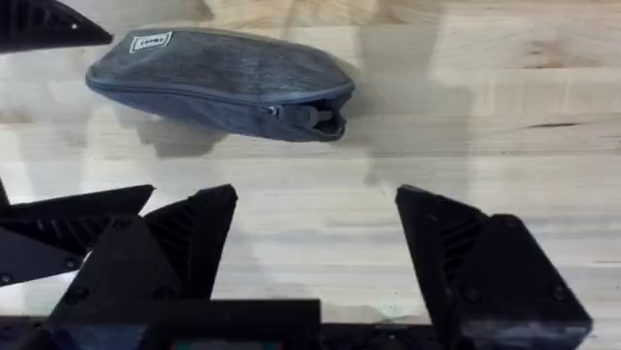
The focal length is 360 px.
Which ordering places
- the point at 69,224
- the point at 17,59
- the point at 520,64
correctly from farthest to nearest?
the point at 17,59 → the point at 520,64 → the point at 69,224

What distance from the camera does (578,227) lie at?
1.334 feet

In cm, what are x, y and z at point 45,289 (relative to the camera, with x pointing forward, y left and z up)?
(50.1, 38.1, -16.9)

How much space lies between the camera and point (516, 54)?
34.2cm

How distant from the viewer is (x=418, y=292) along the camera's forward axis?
0.459 m

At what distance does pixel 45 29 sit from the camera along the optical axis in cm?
20.1

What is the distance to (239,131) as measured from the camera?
333mm

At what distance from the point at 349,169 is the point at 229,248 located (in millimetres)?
187

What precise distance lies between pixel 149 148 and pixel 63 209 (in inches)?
7.36

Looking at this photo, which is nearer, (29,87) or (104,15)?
(104,15)

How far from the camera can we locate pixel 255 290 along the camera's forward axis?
0.477 meters

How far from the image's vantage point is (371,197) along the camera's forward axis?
0.411 metres

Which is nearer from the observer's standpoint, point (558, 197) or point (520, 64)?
point (520, 64)

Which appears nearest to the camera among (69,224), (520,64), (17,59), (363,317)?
(69,224)

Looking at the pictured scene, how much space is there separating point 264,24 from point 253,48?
5.4 cm

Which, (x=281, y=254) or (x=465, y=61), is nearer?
(x=465, y=61)

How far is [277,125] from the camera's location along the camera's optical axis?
30.2cm

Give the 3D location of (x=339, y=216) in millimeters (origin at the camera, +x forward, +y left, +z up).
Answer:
(424, -29, -55)

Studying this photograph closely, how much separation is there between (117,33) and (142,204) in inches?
8.43

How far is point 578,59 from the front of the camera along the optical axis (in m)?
0.339

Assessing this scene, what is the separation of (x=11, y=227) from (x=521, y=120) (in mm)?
432

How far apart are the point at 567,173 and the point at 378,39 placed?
251 mm

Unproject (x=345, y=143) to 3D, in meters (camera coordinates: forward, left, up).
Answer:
(0.388, -0.034, 0.029)
